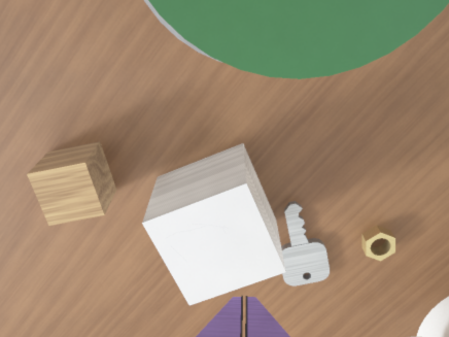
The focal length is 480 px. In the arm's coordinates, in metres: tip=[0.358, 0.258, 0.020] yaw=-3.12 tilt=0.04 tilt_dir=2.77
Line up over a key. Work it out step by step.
Key: pixel (302, 251)
Spot straight below the gripper: (242, 280)
Gap right in the image ≈ 0.028 m
Gap up in the image ≈ -0.011 m, ignoring height (the point only appears above the landing spot because of the viewpoint)
Image right, in the arm's axes = (cos(yaw), sin(yaw)) = (cos(-3.12), sin(-3.12)) = (-1.000, -0.022)
Image up, in the arm's axes = (-sin(yaw), cos(yaw)) = (0.022, -1.000)
Move = gap right · image right + gap up · image up = 0.028 · (-1.000, -0.022) + (-0.011) · (0.022, -1.000) = (-0.028, 0.010) m
New position = tip + move = (0.358, 0.258) + (-0.028, 0.010) = (0.330, 0.268) m
Length of the move = √((-0.028)² + 0.010²) = 0.030 m
Lined up before moving (within 0.02 m)? 0.030 ≥ 0.02, so no
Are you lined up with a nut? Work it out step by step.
Nut: pixel (381, 249)
Spot straight below the gripper: (242, 280)
Gap right in the image ≈ 0.064 m
Gap up in the image ≈ -0.010 m, ignoring height (the point only appears above the landing spot because of the viewpoint)
Image right, in the arm's axes = (cos(yaw), sin(yaw)) = (cos(-3.12), sin(-3.12)) = (-1.000, -0.022)
Image up, in the arm's axes = (-sin(yaw), cos(yaw)) = (0.022, -1.000)
Move = gap right · image right + gap up · image up = 0.064 · (-1.000, -0.022) + (-0.010) · (0.022, -1.000) = (-0.064, 0.009) m
New position = tip + move = (0.358, 0.258) + (-0.064, 0.009) = (0.294, 0.267) m
Length of the move = √((-0.064)² + 0.009²) = 0.065 m
Lined up (within 0.02 m)? 0.065 ≥ 0.02, so no
